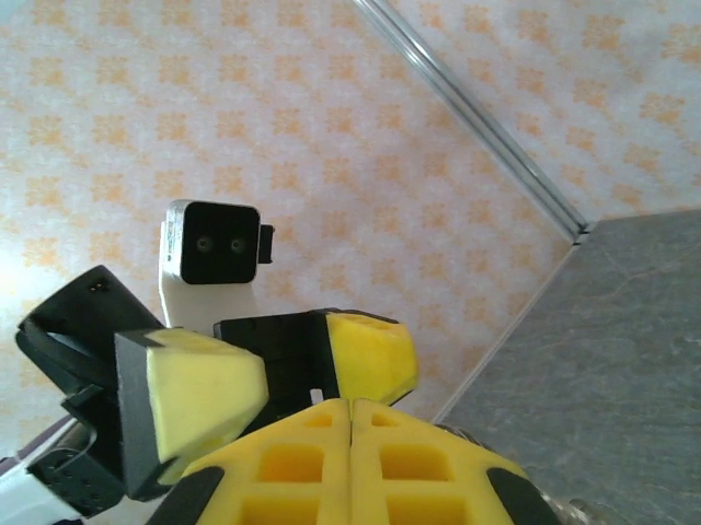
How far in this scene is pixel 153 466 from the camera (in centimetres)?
12.8

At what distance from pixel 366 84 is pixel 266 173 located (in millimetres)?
242

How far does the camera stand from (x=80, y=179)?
0.676 meters

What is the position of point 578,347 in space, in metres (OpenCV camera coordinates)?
(0.306, 0.121, 0.580)

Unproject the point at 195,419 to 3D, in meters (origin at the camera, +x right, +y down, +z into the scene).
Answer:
(-0.048, 0.048, 0.128)

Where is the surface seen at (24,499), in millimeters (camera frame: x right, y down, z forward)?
(-235, 171, 303)

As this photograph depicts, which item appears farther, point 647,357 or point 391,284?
point 391,284

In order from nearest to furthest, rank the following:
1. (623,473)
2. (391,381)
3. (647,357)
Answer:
1. (391,381)
2. (623,473)
3. (647,357)

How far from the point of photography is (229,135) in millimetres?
721

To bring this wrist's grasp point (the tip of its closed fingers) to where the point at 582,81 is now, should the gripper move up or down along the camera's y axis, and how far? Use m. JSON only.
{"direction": "up", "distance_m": 0.283}

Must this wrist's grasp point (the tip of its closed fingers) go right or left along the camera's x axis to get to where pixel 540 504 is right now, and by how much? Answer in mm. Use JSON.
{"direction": "right", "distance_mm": 24}

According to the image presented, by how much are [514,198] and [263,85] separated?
510mm

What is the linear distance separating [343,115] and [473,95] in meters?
0.242

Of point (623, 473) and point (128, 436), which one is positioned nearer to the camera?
point (128, 436)

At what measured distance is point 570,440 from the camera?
1.589 ft

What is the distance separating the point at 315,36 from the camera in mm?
749

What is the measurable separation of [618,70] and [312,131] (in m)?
0.460

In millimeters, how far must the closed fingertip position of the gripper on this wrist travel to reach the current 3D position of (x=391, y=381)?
101

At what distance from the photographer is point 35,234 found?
664 millimetres

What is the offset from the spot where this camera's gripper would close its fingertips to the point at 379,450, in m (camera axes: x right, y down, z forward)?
(0.004, -0.004, -0.024)

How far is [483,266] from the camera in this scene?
0.821 metres

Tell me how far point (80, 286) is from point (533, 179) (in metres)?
0.778

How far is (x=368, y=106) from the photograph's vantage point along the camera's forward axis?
77.0 cm

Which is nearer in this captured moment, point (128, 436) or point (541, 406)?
point (128, 436)

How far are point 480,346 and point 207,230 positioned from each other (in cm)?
70.8

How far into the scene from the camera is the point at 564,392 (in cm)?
54.1

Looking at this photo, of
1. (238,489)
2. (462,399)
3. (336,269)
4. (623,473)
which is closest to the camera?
(238,489)
